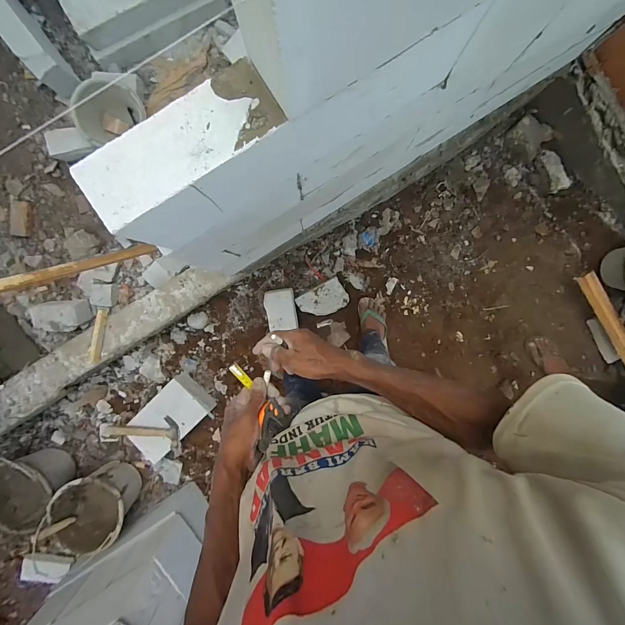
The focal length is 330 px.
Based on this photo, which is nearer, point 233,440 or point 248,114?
point 248,114

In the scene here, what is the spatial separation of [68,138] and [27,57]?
31.0 centimetres

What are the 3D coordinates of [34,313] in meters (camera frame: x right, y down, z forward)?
(-1.224, -0.003, 1.496)

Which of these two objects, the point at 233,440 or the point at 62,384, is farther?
the point at 62,384

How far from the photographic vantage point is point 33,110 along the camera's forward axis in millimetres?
1491

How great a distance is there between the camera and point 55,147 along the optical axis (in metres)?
1.403

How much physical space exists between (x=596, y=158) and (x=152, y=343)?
205.0 cm

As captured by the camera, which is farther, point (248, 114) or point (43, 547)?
point (43, 547)

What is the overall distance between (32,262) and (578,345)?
8.206 feet

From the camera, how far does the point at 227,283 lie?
1.272m

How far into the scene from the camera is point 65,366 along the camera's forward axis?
4.350 ft

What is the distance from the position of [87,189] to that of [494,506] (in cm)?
53.3

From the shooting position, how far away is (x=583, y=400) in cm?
29.7

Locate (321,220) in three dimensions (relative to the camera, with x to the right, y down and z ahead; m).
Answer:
(0.036, -0.344, 1.194)

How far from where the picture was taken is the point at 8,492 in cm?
147.6

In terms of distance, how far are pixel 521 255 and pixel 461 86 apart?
99.6cm

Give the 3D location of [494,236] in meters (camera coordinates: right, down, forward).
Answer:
(0.837, -0.353, 1.454)

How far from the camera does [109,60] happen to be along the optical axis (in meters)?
1.399

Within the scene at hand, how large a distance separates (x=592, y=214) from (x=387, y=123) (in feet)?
4.289

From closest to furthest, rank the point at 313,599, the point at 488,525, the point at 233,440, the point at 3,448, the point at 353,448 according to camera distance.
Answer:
the point at 488,525
the point at 313,599
the point at 353,448
the point at 233,440
the point at 3,448

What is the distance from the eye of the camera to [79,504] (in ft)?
5.020

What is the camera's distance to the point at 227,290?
1418 millimetres

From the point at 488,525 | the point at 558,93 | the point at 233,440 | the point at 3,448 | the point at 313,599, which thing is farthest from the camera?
the point at 3,448
